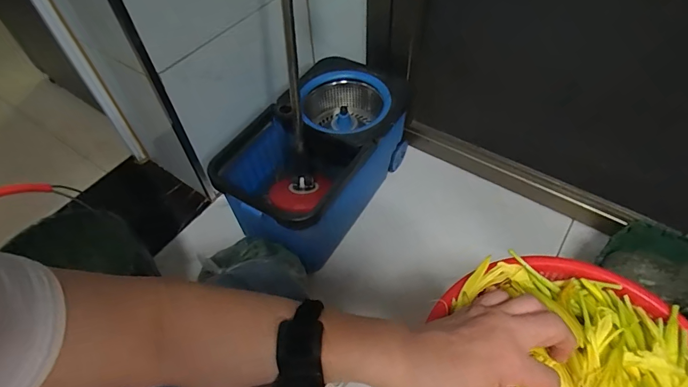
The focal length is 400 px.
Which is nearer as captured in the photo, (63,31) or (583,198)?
(63,31)

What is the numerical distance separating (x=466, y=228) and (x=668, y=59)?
513mm

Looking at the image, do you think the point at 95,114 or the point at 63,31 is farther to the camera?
the point at 95,114

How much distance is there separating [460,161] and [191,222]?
674mm

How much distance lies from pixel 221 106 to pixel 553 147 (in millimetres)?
847

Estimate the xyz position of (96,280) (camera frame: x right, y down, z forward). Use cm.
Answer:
(-18.0, 6.3, 29.5)

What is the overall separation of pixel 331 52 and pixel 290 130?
0.263 meters

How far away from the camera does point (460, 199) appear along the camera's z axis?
994mm

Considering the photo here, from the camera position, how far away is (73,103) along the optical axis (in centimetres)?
105.0

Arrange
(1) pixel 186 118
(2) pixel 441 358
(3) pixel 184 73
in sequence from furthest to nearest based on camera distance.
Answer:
1. (1) pixel 186 118
2. (3) pixel 184 73
3. (2) pixel 441 358

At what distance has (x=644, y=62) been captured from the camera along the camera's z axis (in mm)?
770

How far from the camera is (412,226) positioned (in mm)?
1001

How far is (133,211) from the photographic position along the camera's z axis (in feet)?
3.209

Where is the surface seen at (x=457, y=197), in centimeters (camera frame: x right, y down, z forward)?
(28.0, 1.0, 99.6)

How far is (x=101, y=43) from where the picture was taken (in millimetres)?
724

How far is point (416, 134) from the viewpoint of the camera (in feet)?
3.492

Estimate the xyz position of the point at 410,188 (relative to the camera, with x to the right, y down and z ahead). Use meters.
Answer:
(0.168, -0.013, 1.024)

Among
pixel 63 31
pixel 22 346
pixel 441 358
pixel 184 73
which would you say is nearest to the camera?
pixel 22 346

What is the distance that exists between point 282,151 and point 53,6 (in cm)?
47.7

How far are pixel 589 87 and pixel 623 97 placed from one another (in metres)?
0.072

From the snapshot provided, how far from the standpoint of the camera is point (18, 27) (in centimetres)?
104.2

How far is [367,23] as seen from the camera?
0.912 m

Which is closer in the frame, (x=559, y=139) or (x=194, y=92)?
(x=559, y=139)
